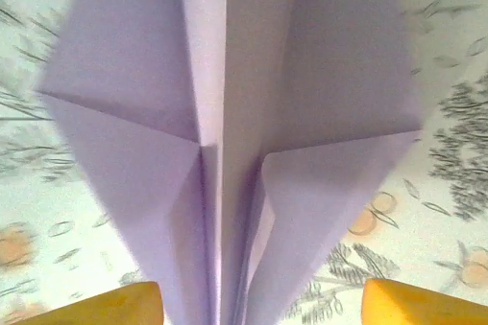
gripper to the lilac paper plane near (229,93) move?? left right up down fwd back
a) left 10 mm / down 41 mm / forward 40 mm b) left 10 mm / up 41 mm / forward 40 mm
=> b
